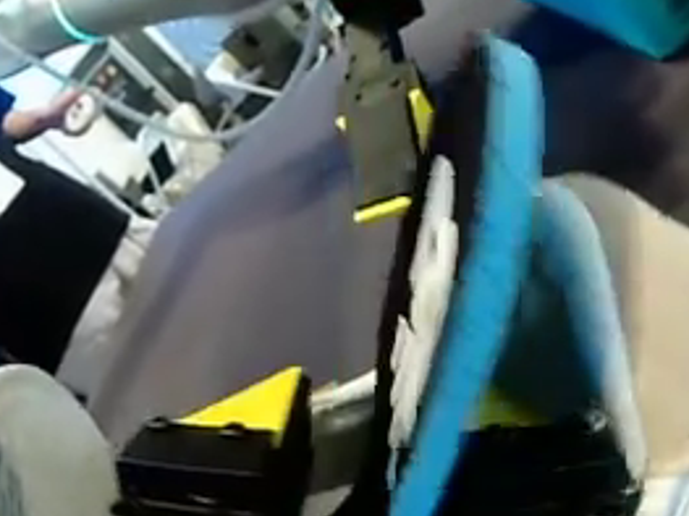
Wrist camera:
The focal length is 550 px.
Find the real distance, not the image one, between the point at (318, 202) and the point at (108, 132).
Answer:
~407 centimeters
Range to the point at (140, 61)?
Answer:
~474 centimeters
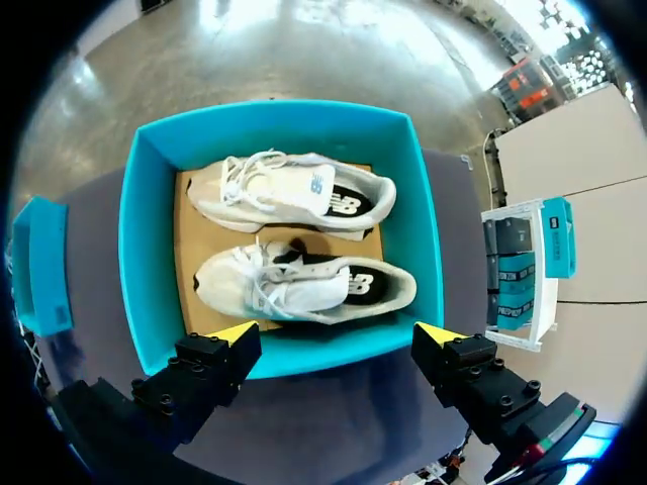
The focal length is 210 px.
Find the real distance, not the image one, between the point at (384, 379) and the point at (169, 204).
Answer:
~50 centimeters
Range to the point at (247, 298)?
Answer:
~23 centimeters
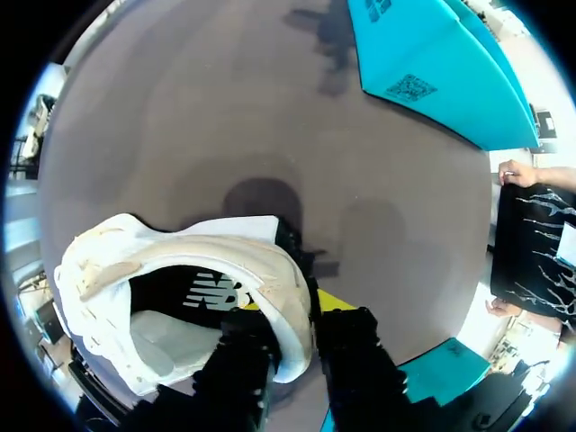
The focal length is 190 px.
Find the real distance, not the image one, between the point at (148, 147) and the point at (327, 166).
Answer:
~18 centimeters
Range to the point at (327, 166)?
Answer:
~17 centimeters
